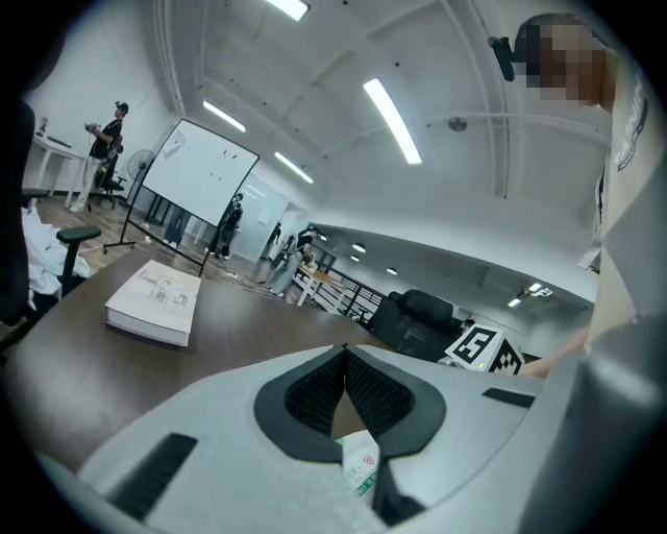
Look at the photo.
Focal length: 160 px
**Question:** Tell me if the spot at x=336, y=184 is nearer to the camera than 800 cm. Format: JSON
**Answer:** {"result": true}

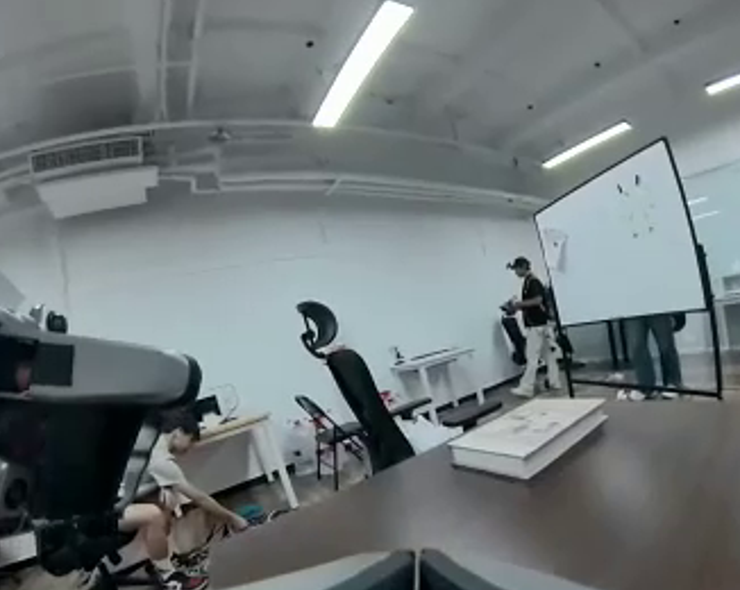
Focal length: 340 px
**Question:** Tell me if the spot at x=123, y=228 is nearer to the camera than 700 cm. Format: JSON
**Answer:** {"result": true}

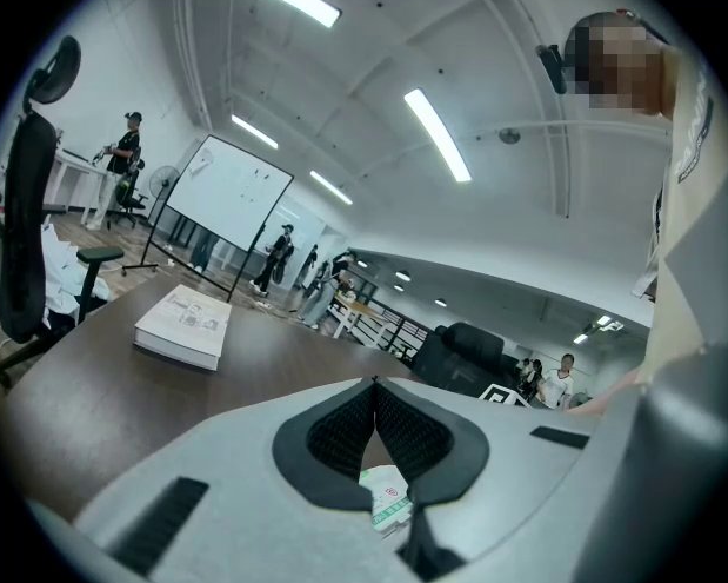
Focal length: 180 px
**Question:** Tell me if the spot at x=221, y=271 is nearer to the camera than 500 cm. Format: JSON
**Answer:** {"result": true}

